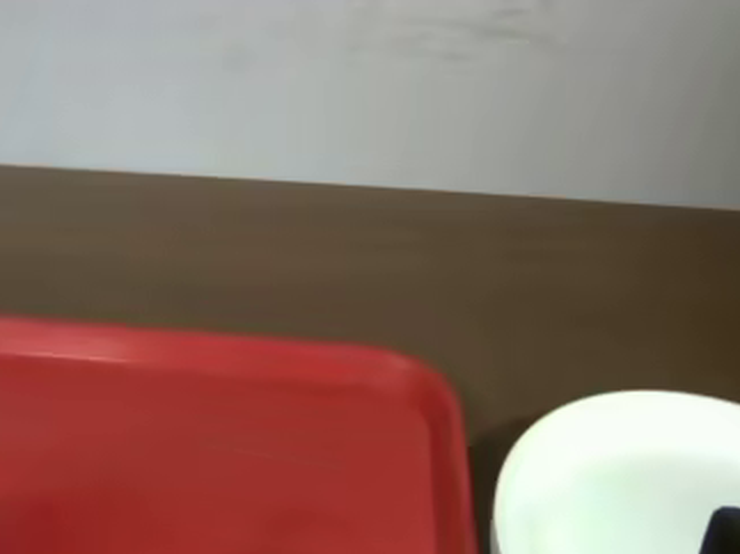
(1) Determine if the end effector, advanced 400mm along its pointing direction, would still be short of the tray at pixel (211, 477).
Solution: no
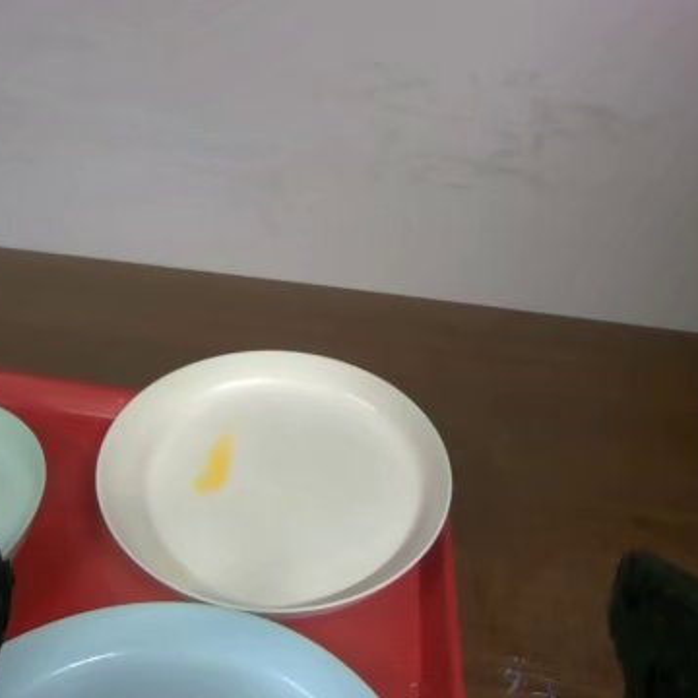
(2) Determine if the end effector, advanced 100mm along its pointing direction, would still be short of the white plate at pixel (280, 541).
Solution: yes
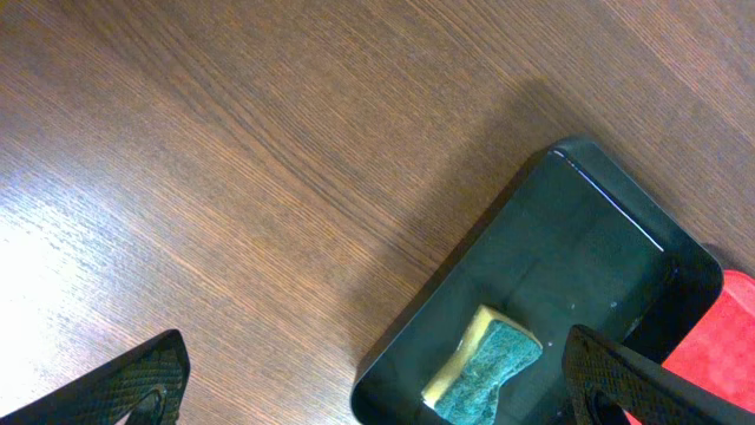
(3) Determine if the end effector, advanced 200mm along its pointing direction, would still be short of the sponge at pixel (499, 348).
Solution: no
